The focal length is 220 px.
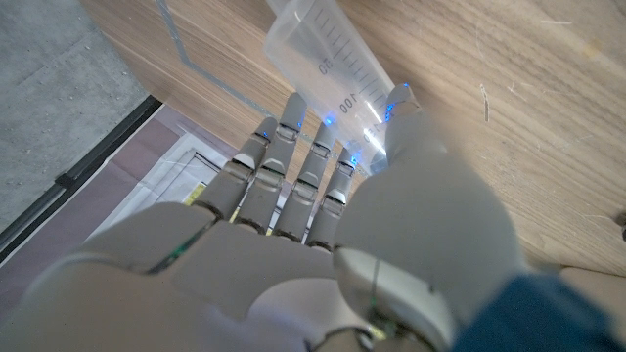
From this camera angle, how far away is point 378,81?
11.7cm

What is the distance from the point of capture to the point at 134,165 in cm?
54.6

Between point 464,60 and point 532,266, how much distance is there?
35.3 cm

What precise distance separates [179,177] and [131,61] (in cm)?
25.1

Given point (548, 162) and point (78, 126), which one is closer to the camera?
point (548, 162)

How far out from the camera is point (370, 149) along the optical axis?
13.7cm

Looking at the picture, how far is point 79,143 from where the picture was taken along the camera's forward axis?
51.3cm

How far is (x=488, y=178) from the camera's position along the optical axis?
0.802 ft

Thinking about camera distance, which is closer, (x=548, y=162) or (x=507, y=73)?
(x=507, y=73)

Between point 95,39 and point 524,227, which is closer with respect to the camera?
point 524,227

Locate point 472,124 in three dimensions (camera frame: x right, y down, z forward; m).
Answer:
(0.146, -0.051, 0.204)

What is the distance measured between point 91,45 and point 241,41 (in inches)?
16.29

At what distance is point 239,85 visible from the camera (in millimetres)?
343

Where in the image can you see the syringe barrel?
[318,64]

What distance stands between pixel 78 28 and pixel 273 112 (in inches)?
16.23

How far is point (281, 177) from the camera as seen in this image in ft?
0.393

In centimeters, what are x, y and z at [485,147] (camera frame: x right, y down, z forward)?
(16.6, -3.3, 21.5)

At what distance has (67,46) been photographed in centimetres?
40.8
